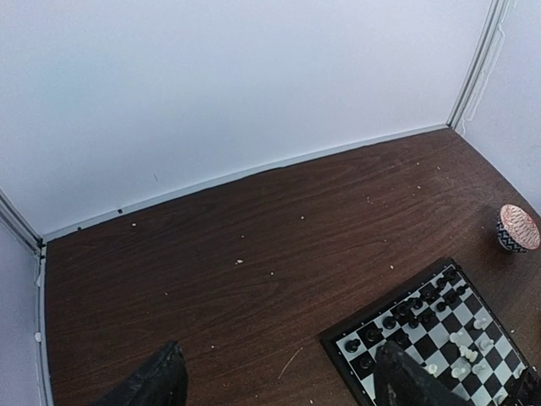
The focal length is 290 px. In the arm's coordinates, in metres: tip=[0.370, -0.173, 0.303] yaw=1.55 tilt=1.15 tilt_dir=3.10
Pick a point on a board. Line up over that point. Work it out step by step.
Board: pixel (427, 344)
Spot straight below the gripper: (272, 403)
Offset right in the picture ~ 0.224 m
Offset up in the picture ~ 0.065 m
Picture right, in the arm's axes = (cos(yaw), sin(yaw)) = (cos(1.55), sin(1.55)) = (0.021, 1.000)
Picture up, in the arm's axes = (-sin(yaw), cos(yaw)) = (-1.000, 0.021)
Move = offset right * picture right + offset up * picture up = 0.224 * (0.021, 1.000) + 0.065 * (-1.000, 0.021) = (-0.060, 0.225) m
Goal = tip + move = (0.370, -0.173) + (-0.060, 0.225) = (0.310, 0.052) m
Distance to move = sqrt((-0.060)**2 + 0.225**2) = 0.233 m
Lined up before the move (within 0.02 m)? 0.233 >= 0.02, so no
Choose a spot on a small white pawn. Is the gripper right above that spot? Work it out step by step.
Small white pawn: pixel (479, 323)
Spot straight below the gripper: (272, 403)
Offset right in the picture ~ 0.330 m
Offset up in the picture ~ 0.082 m
Picture right, in the arm's axes = (cos(yaw), sin(yaw)) = (cos(1.55), sin(1.55)) = (0.021, 1.000)
Picture up, in the arm's axes = (-sin(yaw), cos(yaw)) = (-1.000, 0.021)
Move = offset right * picture right + offset up * picture up = 0.330 * (0.021, 1.000) + 0.082 * (-1.000, 0.021) = (-0.075, 0.332) m
Goal = tip + move = (0.370, -0.173) + (-0.075, 0.332) = (0.295, 0.159) m
Distance to move = sqrt((-0.075)**2 + 0.332**2) = 0.340 m
Lined up (within 0.02 m)? 0.340 >= 0.02, so no
